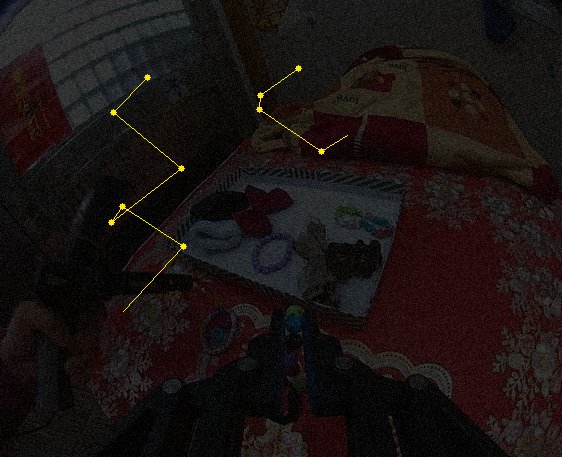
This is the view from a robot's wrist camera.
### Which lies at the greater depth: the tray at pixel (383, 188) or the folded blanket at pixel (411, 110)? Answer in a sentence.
Given the tray at pixel (383, 188) and the folded blanket at pixel (411, 110), the farther one from the lens is the folded blanket.

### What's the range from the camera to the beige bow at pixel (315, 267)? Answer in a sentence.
From the lens, the beige bow at pixel (315, 267) is about 0.260m away.

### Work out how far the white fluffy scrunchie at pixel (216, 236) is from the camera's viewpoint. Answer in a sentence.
From the viewpoint of this photo, the white fluffy scrunchie at pixel (216, 236) is 0.362m away.

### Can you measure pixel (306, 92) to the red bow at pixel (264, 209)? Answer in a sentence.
The distance separating pixel (306, 92) and the red bow at pixel (264, 209) is roughly 0.659m.

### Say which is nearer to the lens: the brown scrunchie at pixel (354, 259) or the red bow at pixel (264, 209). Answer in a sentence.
In the comparison between the brown scrunchie at pixel (354, 259) and the red bow at pixel (264, 209), the closer to the camera is the brown scrunchie.

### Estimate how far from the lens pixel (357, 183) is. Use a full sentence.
The distance between the camera and pixel (357, 183) comes out to 0.377m.

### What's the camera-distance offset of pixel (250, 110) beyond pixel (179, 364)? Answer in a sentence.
From the viewpoint, pixel (250, 110) is farther than pixel (179, 364) by approximately 0.584m.

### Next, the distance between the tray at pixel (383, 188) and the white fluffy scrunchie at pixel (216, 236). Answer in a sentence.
The real-world distance between the tray at pixel (383, 188) and the white fluffy scrunchie at pixel (216, 236) is approximately 0.272m.

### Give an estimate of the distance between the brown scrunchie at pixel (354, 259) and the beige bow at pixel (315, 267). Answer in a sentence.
The straight-line distance between the brown scrunchie at pixel (354, 259) and the beige bow at pixel (315, 267) is 0.054m.

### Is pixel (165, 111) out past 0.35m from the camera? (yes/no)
Yes.

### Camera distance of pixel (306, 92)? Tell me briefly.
Pixel (306, 92) is at a depth of 0.818m.

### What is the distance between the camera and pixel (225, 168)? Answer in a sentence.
From where the picture was taken, pixel (225, 168) is about 0.611m away.

